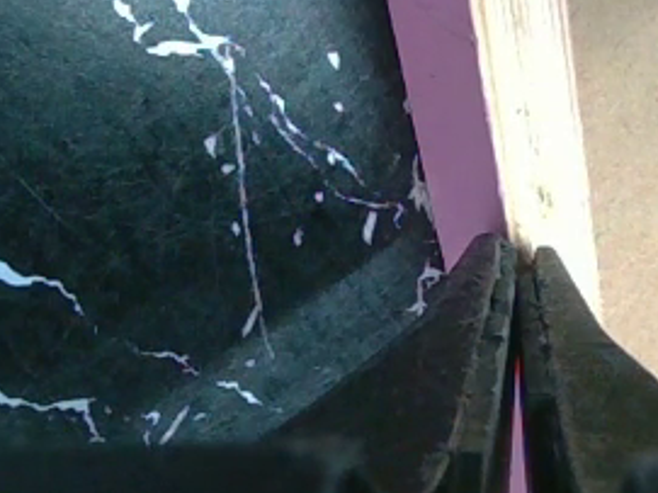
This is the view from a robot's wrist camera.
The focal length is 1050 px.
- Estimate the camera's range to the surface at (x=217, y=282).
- roughly 14.7 centimeters
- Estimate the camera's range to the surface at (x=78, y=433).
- roughly 14.7 centimeters
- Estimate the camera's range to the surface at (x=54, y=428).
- roughly 14.4 centimeters
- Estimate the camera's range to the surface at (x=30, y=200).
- roughly 12.9 centimeters
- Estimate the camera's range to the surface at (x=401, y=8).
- roughly 13.6 centimeters
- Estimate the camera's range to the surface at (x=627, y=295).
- roughly 18.4 centimeters
